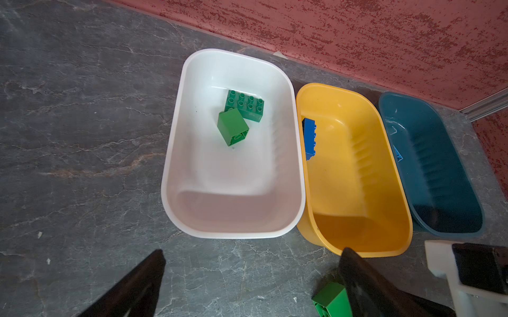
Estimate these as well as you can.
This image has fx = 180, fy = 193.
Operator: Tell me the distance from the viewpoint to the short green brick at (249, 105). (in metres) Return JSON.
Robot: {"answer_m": 0.296}
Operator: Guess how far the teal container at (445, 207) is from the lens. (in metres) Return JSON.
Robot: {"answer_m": 0.333}
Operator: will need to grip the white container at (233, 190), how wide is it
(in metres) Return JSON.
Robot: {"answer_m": 0.164}
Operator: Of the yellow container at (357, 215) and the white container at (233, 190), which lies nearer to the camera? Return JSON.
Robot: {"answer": "white container"}
